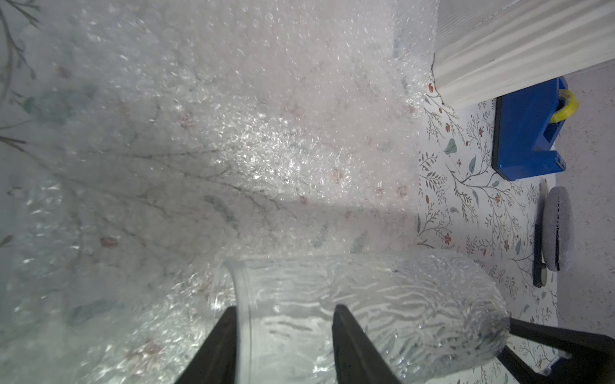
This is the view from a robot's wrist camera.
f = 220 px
Q: Between the spot at (71, 169) and the spot at (305, 194), which is at greater depth? Answer in JSON.
A: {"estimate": "spot at (305, 194)"}
Q: What's the distance between the spot at (71, 169) and the spot at (481, 19) in cm? Answer in JSON.
A: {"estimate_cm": 35.9}
Q: What's the z-distance of the spot at (322, 159) from the camera in cm? Answer in JSON.
A: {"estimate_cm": 18.5}
Q: Find the depth of the spot at (95, 71). (in cm) Answer in JSON.
A: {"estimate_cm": 11.2}
